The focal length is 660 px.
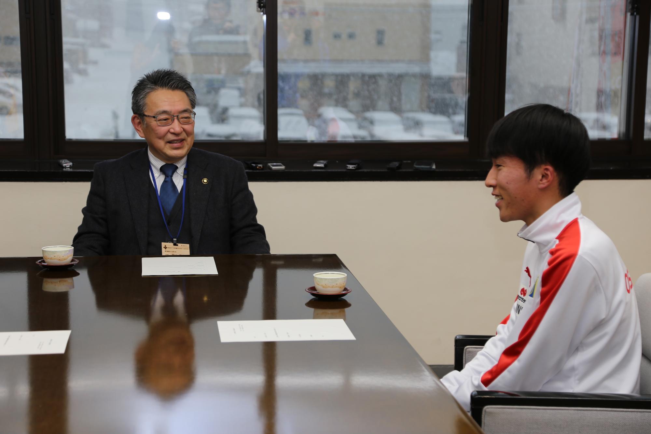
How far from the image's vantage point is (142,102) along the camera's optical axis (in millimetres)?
2598

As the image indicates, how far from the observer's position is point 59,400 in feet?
3.55

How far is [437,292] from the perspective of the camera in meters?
3.42

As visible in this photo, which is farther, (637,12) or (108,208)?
(637,12)

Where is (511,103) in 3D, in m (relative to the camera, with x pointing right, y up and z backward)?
(1.02, 0.62, -3.58)

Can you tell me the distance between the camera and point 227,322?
4.97ft

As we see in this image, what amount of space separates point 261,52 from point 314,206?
0.85m

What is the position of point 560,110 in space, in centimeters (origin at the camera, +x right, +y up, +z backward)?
(56, 25, -156)

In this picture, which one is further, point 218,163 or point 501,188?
point 218,163

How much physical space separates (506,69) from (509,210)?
83.1 inches

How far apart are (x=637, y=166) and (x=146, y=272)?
2664 millimetres

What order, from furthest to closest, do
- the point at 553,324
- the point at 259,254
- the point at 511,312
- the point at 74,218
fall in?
the point at 74,218, the point at 259,254, the point at 511,312, the point at 553,324

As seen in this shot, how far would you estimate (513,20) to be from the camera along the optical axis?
351 centimetres

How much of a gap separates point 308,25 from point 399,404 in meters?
2.68

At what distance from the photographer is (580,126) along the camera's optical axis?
1.54 metres

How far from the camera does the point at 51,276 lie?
1954 mm

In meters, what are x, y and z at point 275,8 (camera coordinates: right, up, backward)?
(-0.25, 1.06, -3.35)

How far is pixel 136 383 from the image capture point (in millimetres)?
1156

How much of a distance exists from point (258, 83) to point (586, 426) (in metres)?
2.52

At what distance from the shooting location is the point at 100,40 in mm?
3316

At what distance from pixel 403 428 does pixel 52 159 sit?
2.84 meters

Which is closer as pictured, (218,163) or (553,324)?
(553,324)

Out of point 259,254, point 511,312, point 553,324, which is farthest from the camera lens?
point 259,254
